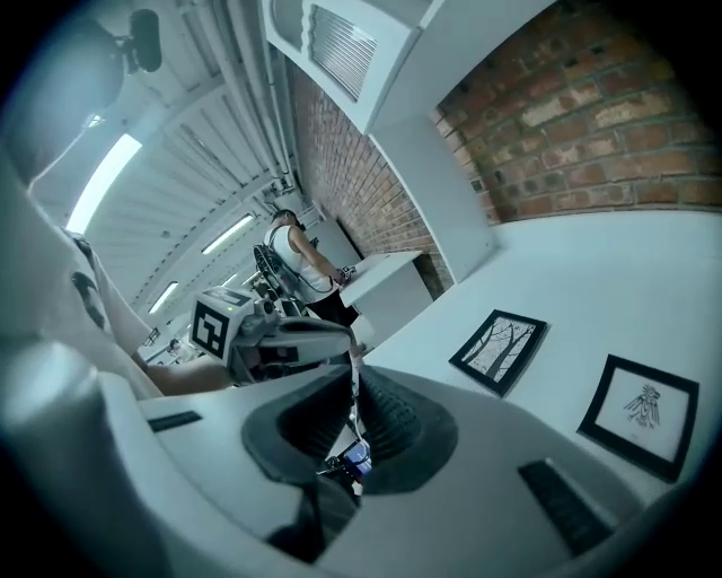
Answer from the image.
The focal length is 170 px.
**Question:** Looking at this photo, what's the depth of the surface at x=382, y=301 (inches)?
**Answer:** 41.9

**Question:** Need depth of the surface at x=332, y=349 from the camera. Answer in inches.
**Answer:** 7.5

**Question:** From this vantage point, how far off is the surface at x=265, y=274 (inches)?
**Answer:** 45.9

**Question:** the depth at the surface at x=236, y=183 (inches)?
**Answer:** 85.7

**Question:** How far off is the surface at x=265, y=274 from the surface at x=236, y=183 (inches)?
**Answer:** 88.7

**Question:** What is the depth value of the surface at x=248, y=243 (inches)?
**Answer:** 130.8

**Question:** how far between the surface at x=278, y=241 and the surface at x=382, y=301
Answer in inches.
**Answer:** 32.9

